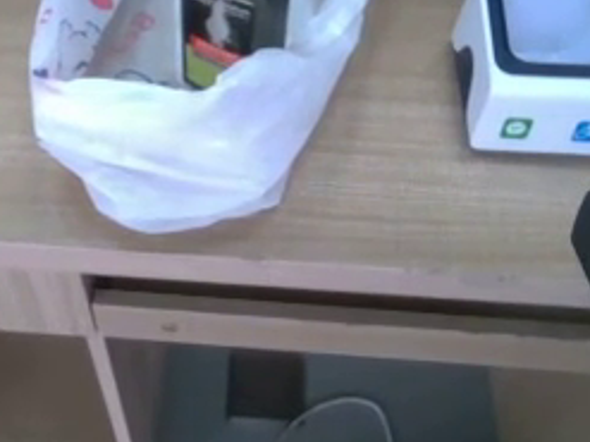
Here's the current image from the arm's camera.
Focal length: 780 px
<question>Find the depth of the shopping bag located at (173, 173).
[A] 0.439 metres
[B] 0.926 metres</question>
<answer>A</answer>
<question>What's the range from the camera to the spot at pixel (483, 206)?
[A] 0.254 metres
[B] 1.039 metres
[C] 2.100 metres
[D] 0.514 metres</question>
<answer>D</answer>
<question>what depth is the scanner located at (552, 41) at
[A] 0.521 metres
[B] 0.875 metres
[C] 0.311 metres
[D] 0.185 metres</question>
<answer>A</answer>
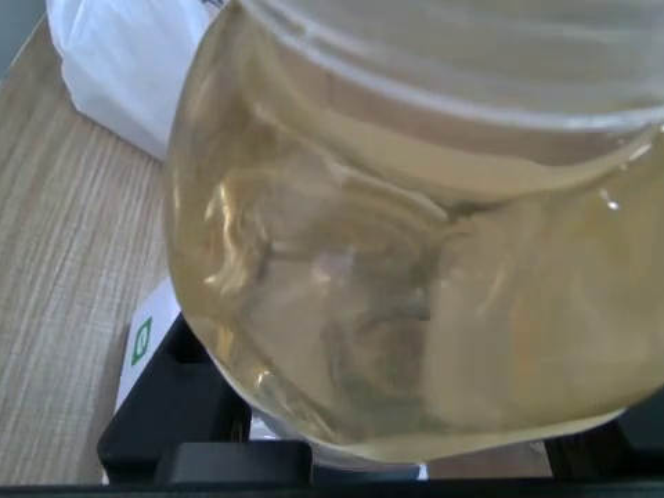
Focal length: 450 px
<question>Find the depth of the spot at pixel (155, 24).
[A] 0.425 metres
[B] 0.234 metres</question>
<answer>B</answer>
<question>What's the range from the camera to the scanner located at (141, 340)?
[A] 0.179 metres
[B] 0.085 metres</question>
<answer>A</answer>
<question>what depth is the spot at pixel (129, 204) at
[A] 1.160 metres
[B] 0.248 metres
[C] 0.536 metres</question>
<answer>B</answer>
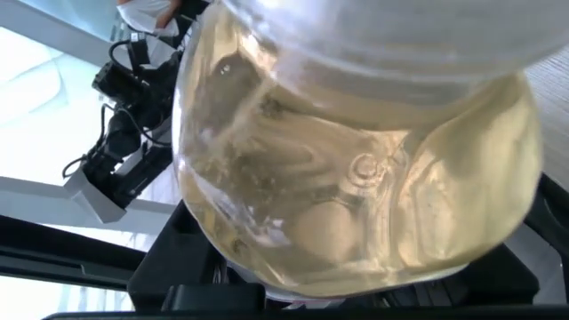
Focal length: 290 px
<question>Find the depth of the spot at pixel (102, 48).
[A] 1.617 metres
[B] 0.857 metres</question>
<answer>A</answer>
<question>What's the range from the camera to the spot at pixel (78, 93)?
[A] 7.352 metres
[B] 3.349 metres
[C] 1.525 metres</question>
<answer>C</answer>
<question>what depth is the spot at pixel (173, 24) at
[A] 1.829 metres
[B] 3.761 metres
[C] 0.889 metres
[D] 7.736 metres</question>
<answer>A</answer>
